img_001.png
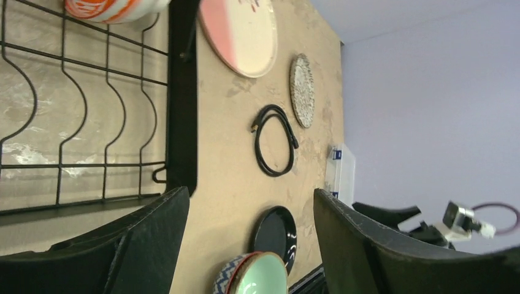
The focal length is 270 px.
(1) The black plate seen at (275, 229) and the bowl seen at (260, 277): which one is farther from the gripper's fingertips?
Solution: the black plate
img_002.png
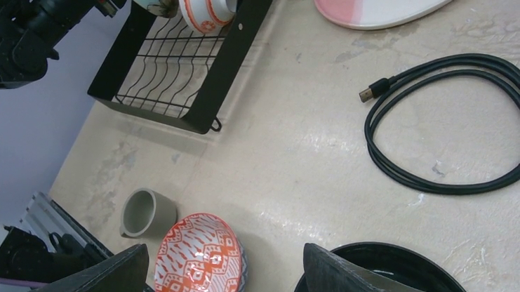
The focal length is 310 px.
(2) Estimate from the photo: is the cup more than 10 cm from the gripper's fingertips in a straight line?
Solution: yes
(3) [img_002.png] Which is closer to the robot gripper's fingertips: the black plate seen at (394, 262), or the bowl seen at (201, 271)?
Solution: the black plate
